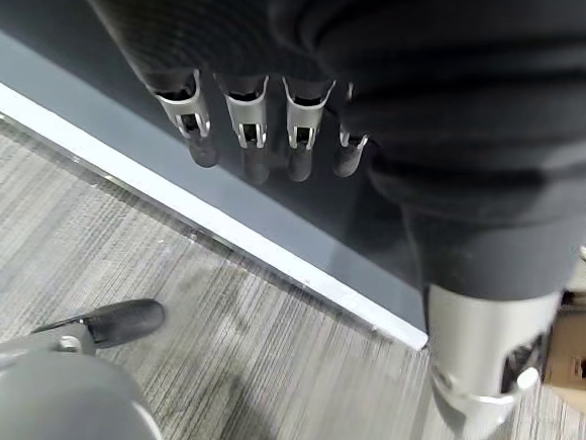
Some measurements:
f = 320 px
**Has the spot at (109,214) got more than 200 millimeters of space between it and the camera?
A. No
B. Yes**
B

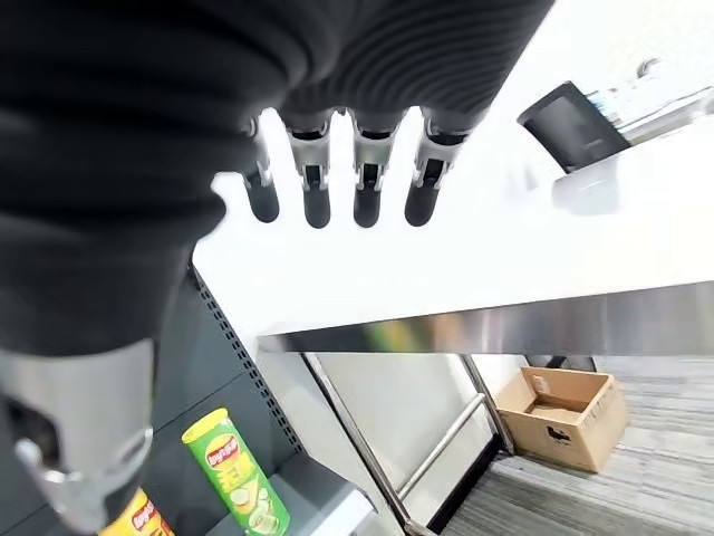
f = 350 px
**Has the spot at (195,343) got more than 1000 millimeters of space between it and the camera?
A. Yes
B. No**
B

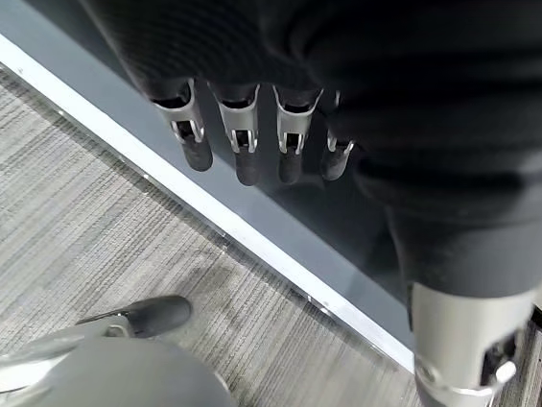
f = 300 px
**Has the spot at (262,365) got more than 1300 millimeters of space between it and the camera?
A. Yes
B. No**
B

